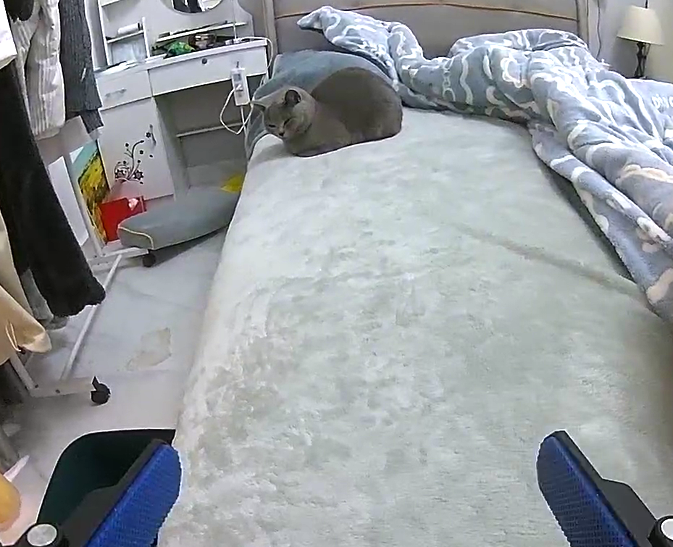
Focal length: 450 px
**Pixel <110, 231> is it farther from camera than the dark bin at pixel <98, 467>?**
yep

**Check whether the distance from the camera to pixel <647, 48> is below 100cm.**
nope

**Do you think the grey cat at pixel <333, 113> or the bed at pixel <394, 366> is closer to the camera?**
the bed

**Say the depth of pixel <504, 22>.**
167.5cm

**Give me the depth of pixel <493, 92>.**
100.3cm

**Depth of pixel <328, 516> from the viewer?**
23.4cm

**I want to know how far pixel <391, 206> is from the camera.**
61.0cm

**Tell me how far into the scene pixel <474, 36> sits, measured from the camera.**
160.5cm

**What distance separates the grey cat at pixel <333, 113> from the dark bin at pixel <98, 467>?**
76.8cm

